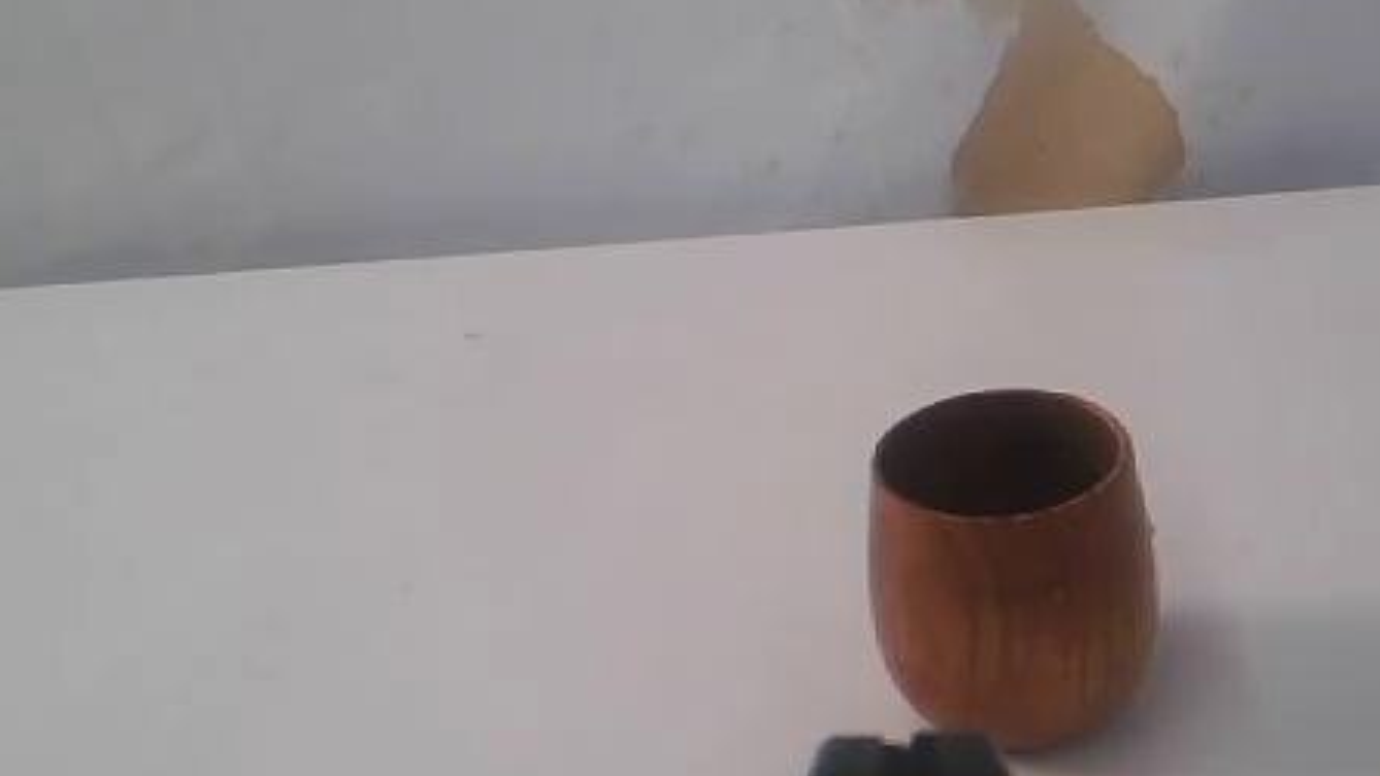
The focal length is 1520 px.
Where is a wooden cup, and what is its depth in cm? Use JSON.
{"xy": [1013, 558], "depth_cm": 36.0}
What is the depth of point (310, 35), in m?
0.79
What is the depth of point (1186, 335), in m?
0.62
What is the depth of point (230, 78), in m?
0.80
